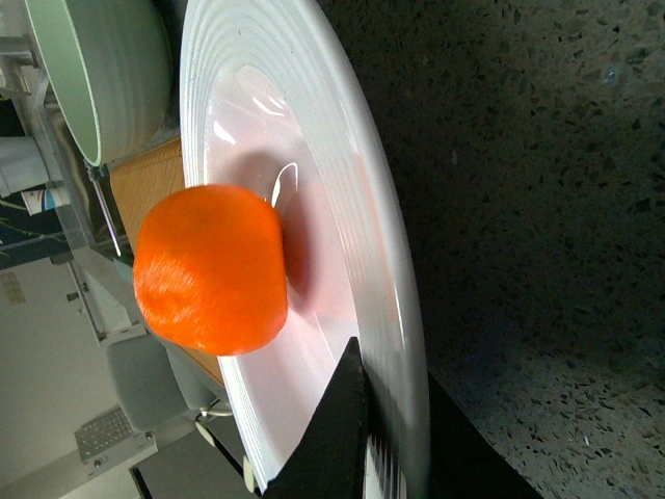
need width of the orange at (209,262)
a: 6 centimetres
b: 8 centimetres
a: 6 centimetres
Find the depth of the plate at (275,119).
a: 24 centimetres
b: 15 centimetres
b: 15 centimetres
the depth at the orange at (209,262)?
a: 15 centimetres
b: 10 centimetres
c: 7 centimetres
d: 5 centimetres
a: 15 centimetres
